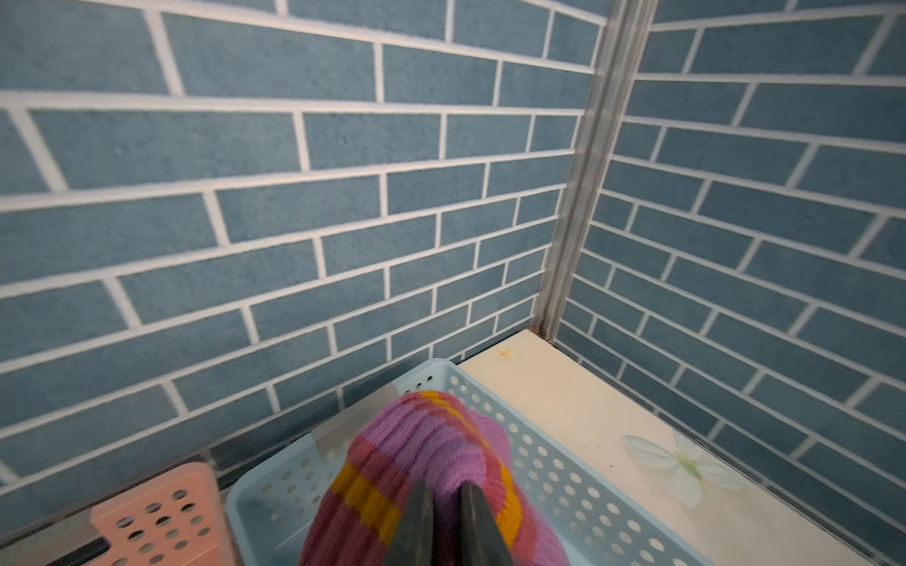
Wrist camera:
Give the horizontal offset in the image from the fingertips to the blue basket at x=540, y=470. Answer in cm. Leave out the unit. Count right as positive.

+8.5

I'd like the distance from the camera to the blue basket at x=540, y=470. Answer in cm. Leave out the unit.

27.5

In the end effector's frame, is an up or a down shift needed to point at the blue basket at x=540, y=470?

down

